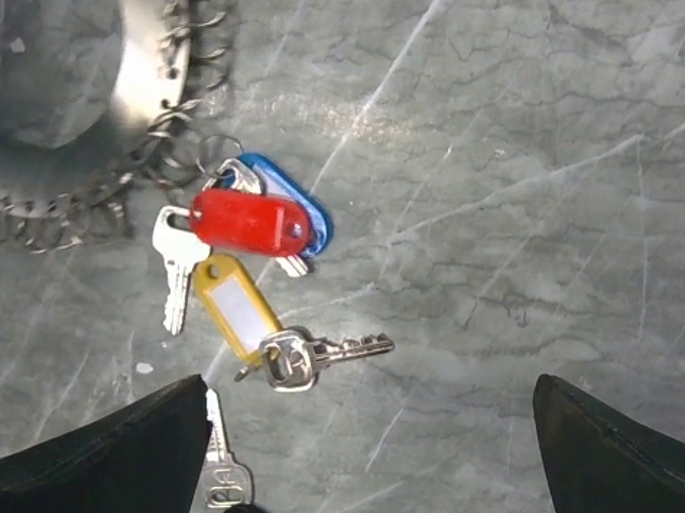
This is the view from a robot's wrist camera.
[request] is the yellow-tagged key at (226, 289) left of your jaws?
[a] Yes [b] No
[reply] [a]
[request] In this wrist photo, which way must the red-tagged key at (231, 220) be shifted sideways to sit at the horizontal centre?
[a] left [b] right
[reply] [b]
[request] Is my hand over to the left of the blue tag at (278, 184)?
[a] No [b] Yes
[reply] [a]
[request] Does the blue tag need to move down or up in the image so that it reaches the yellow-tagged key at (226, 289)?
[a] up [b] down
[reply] [b]
